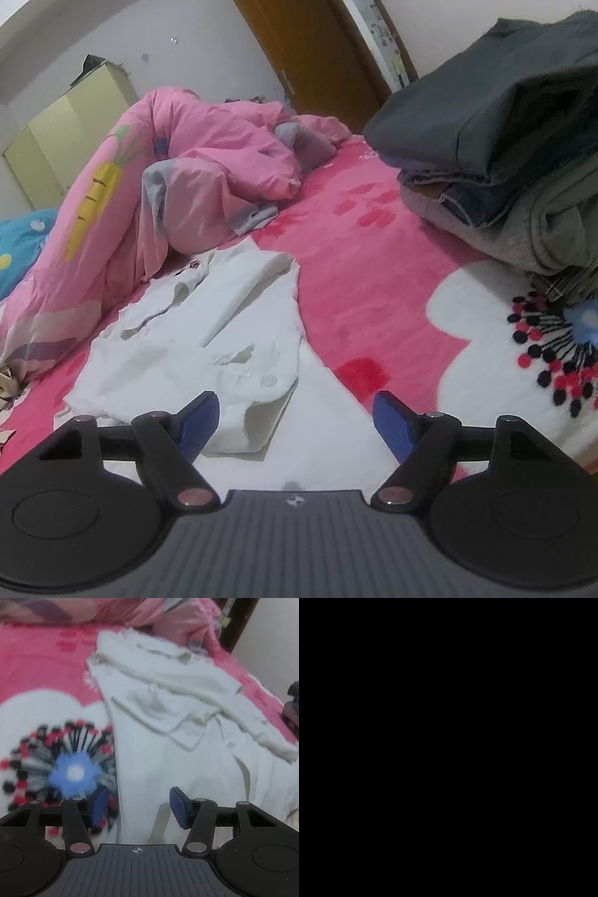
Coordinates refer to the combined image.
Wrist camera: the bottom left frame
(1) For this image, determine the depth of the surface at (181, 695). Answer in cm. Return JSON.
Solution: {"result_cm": 29.8}
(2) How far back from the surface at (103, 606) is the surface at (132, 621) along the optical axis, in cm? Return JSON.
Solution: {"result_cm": 7.8}
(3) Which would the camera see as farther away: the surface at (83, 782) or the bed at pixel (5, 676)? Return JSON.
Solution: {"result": "bed at pixel (5, 676)"}
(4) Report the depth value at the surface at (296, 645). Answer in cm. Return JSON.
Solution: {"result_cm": 116.2}
